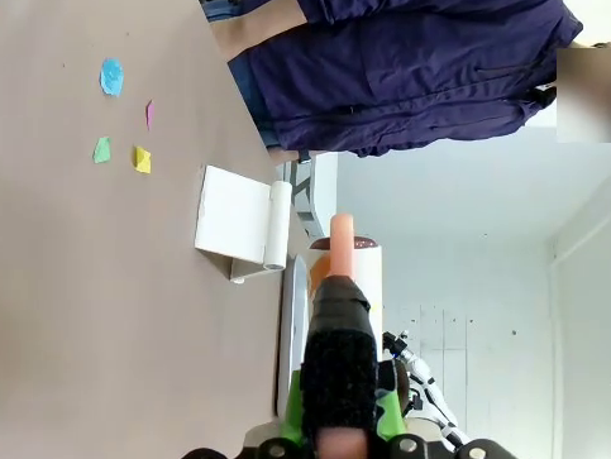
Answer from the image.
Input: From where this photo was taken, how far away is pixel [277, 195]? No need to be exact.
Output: Pixel [277, 195] sits about 552 mm away.
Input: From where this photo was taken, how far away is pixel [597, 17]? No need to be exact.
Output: Pixel [597, 17] sits about 2043 mm away.
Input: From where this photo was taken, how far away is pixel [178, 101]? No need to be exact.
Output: Pixel [178, 101] sits about 447 mm away.
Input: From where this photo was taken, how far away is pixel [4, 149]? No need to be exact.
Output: Pixel [4, 149] sits about 220 mm away.
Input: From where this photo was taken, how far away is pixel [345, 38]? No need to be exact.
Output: Pixel [345, 38] sits about 767 mm away.
